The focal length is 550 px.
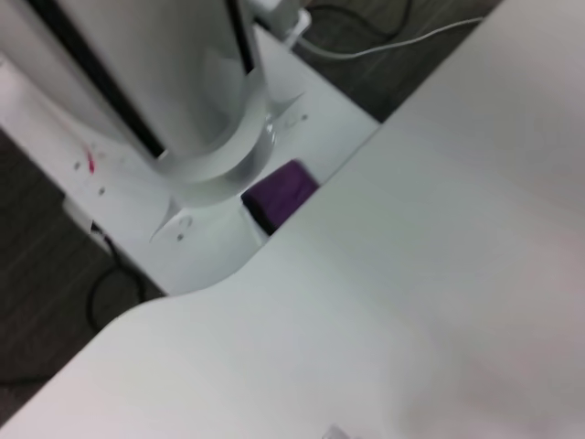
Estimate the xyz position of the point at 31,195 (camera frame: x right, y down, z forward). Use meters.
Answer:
(-0.547, -0.053, 1.144)

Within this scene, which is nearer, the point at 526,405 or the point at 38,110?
the point at 526,405

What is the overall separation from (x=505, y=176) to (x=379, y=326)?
95 millimetres

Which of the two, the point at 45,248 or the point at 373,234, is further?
the point at 45,248

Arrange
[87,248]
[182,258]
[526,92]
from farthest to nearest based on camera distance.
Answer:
[87,248] > [182,258] > [526,92]

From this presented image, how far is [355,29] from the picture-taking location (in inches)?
45.70

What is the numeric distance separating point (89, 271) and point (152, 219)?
0.236m

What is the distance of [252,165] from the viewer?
3.040 ft

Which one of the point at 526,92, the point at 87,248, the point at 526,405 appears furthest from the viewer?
the point at 87,248

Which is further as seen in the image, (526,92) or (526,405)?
(526,92)

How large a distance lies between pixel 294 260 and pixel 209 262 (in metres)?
0.680

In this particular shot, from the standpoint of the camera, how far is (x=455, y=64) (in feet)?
0.937

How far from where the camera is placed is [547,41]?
0.286 m

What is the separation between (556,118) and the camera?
274 mm

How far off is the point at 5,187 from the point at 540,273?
1150 mm

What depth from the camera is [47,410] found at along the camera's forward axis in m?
0.249

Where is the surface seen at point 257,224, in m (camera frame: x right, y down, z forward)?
(-0.070, 0.006, 0.931)

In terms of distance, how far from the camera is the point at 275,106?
1005 millimetres

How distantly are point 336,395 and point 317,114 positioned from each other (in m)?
0.806

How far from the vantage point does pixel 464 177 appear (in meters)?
0.268

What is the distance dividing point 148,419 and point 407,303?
0.126 m

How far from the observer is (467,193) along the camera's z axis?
266 millimetres

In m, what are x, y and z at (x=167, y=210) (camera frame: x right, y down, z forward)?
(-0.226, -0.017, 0.954)
